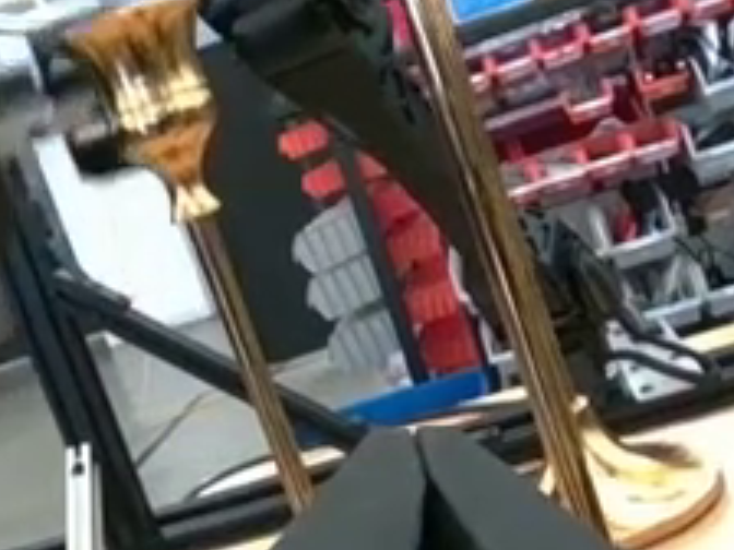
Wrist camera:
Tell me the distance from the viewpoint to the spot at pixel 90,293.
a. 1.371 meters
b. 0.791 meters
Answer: b
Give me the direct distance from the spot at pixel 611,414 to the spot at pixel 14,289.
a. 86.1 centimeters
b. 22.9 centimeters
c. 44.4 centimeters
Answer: c
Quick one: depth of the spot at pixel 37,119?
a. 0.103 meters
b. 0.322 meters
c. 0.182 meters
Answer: b
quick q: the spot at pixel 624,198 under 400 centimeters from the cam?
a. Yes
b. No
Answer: a
